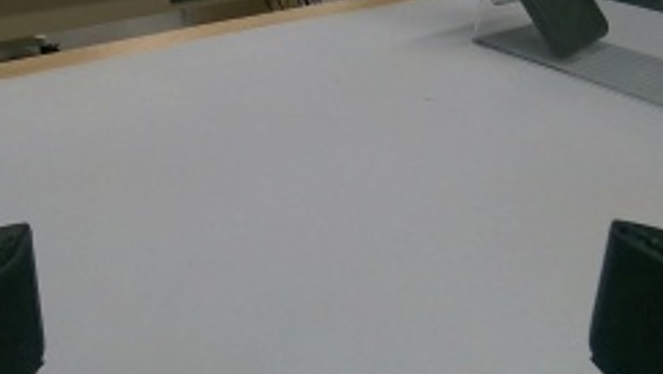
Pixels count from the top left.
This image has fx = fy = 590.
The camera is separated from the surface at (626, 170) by 14.0 inches.
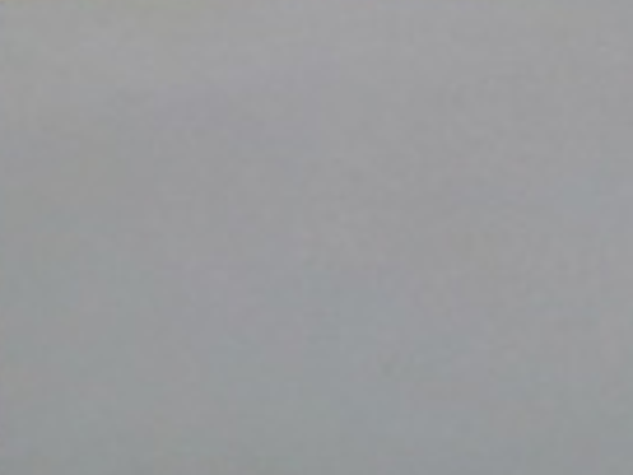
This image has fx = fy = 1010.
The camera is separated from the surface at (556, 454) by 8.8 inches.
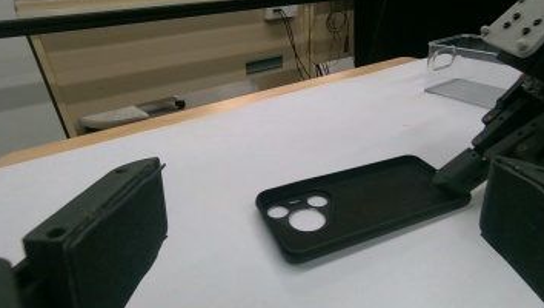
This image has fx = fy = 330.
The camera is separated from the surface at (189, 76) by 59.6 inches.
